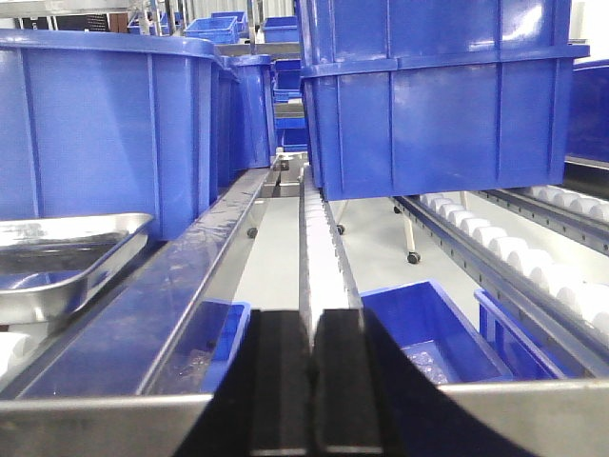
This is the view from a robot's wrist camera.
point-to-point distance the surface at (83, 393)–the surface at (473, 144) (centimetres): 53.9
point-to-point distance the surface at (378, 396)–the surface at (49, 194) (centimetres): 40.4
point-to-point distance the surface at (455, 59)–the surface at (67, 174) (centimetres): 44.3
